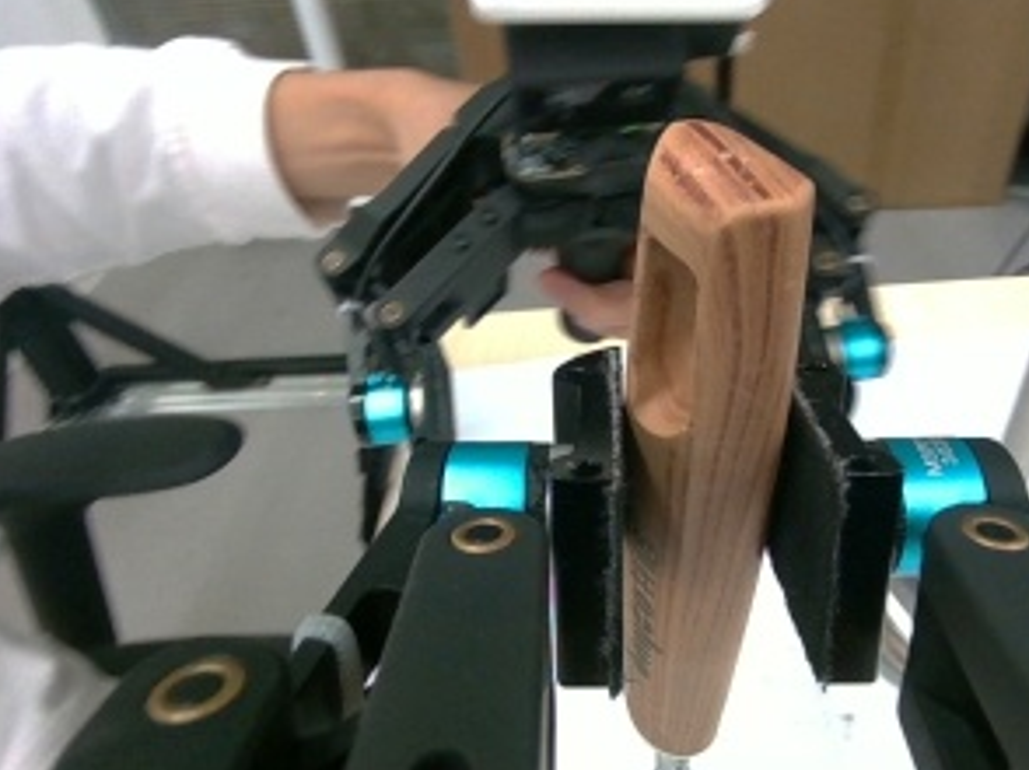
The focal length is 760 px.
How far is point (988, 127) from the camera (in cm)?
197.0
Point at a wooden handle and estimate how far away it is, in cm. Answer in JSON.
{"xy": [729, 201], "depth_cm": 7.1}
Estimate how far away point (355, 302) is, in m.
0.192
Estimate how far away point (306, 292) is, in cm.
188.1
